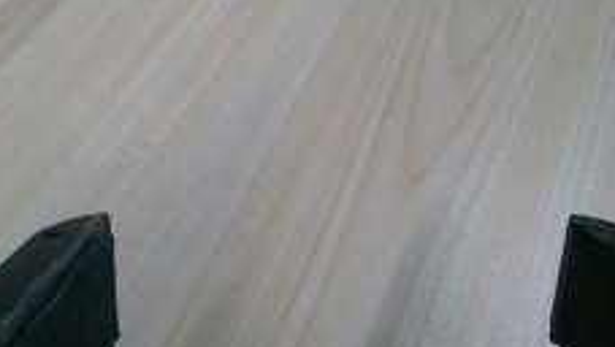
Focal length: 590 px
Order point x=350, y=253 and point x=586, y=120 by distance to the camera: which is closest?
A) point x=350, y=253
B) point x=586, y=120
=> A
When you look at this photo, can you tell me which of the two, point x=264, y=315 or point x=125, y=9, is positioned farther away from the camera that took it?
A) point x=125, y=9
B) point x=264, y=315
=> A
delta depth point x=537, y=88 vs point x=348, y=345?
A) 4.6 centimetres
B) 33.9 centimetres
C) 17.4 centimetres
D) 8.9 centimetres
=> A
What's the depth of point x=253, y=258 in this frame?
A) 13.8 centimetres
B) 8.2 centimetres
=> A
